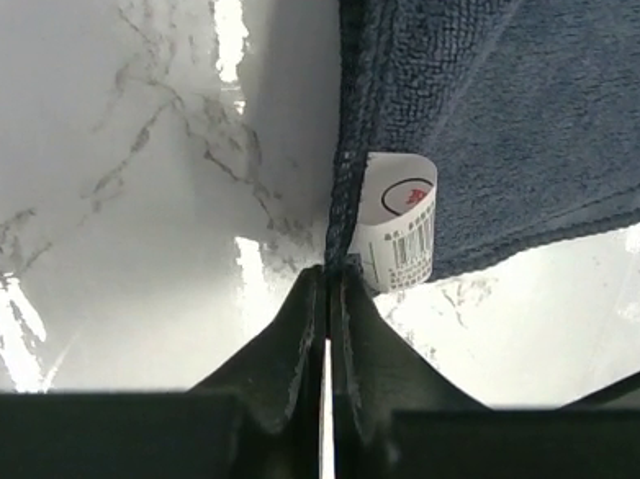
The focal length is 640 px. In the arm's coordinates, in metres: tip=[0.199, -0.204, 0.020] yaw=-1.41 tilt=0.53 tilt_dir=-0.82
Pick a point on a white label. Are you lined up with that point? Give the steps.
White label: at (393, 242)
Where the gripper would land: (305, 249)
Offset right in the picture ≈ 0.015 m
Offset up in the picture ≈ 0.009 m
Picture right, in the arm's axes = (cos(yaw), sin(yaw)) = (cos(-1.41), sin(-1.41)) = (0.160, -0.987)
Picture up, in the arm's axes = (-sin(yaw), cos(yaw)) = (0.987, 0.160)
Move = offset right * picture right + offset up * picture up = 0.015 * (0.160, -0.987) + 0.009 * (0.987, 0.160) = (0.011, -0.013) m
Goal = tip + move = (0.199, -0.204) + (0.011, -0.013) = (0.210, -0.217) m
Length of the move = sqrt(0.011^2 + (-0.013)^2) = 0.017 m
Lined up (within 0.02 m)? 0.017 < 0.02, so yes
